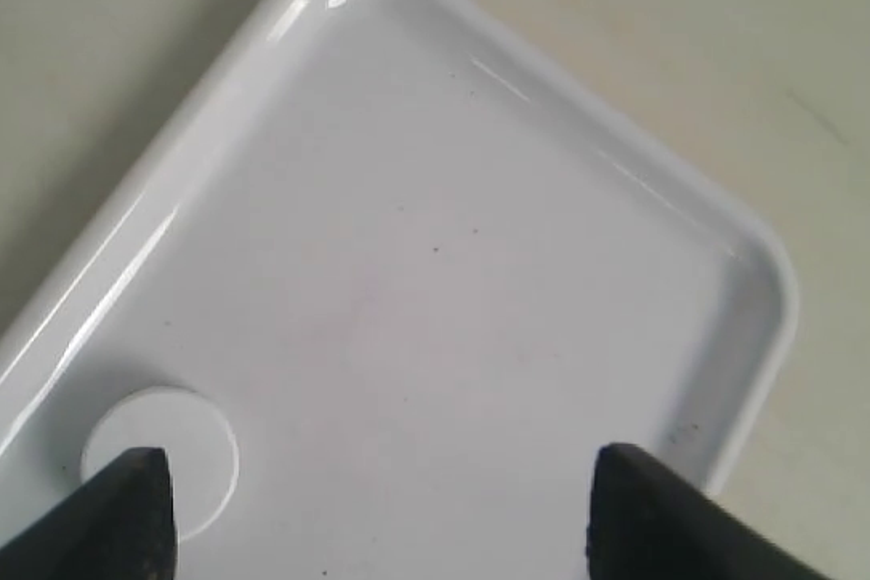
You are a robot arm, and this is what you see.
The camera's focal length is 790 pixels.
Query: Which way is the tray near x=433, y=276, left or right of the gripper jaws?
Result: right
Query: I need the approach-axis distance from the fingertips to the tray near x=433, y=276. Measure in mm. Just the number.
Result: 124
